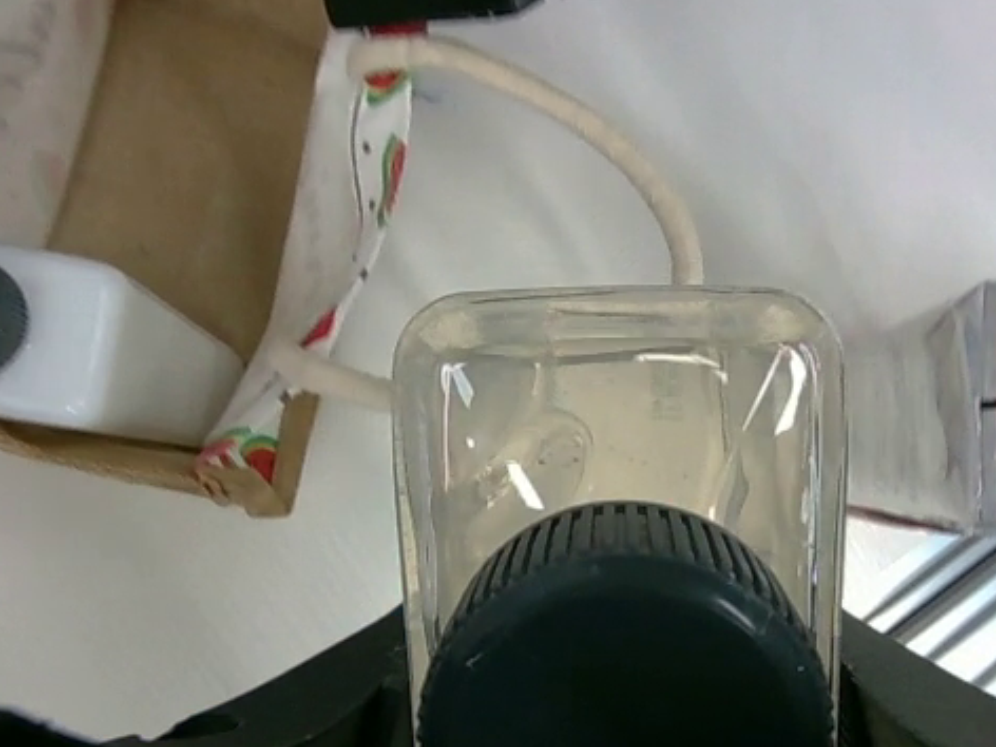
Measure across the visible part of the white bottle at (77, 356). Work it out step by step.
Physical span ≈ 4.5 cm
Opposite edges: (67, 426), (93, 261)
Span in pixels = √((93 - 67)² + (426 - 261)²) = 167 px
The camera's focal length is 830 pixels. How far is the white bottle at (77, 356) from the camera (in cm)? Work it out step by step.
Distance from the camera = focal length × physical span / span in pixels = 830 × 4.5 / 167 = 22.4 cm
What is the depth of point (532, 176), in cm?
40.9
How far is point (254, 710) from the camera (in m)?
0.079
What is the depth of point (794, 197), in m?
0.441
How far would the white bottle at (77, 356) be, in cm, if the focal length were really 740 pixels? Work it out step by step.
Distance from the camera = focal length × physical span / span in pixels = 740 × 4.5 / 167 = 19.9 cm
